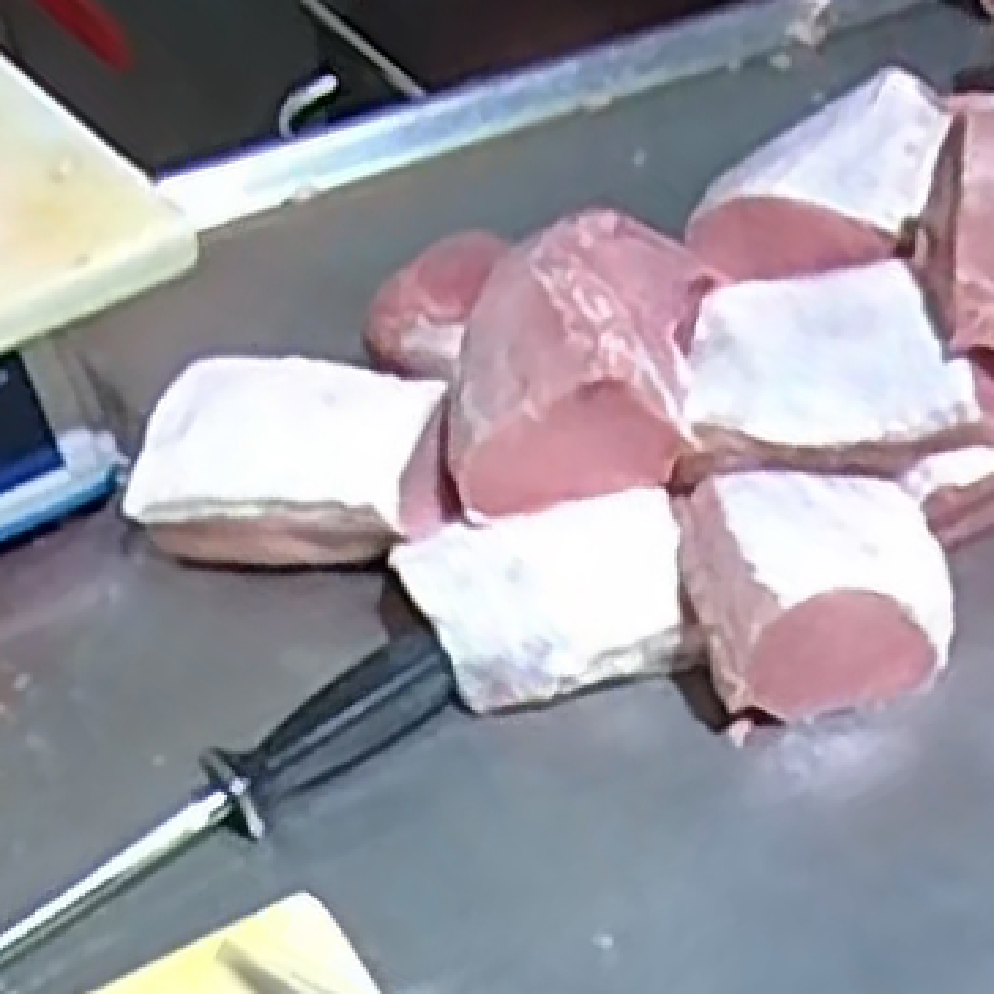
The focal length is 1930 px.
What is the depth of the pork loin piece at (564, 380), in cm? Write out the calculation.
Opposite edges: (580, 211), (580, 500)
Physical size ≈ 14.3 cm
Size in the image = 500 − 211 = 289 px
Depth = focal length × physical size ÷ size in the image = 1930 × 14.3 ÷ 289 = 95.5 cm
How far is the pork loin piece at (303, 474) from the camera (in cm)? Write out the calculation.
Opposite edges: (123, 489), (439, 500)
Physical size ≈ 16.6 cm
Size in the image = √((439 − 123)² + (500 − 489)²) = 316 px
Depth = focal length × physical size ÷ size in the image = 1930 × 16.6 ÷ 316 = 101.4 cm
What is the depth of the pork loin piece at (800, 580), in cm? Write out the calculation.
Opposite edges: (686, 598), (955, 598)
Physical size ≈ 12.6 cm
Size in the image = 955 − 686 = 269 px
Depth = focal length × physical size ÷ size in the image = 1930 × 12.6 ÷ 269 = 90.4 cm
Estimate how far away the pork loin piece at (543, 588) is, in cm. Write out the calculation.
Opposite edges: (400, 583), (679, 526)
Physical size ≈ 13.6 cm
Size in the image = √((679 − 400)² + (583 − 526)²) = 285 px
Depth = focal length × physical size ÷ size in the image = 1930 × 13.6 ÷ 285 = 92.1 cm
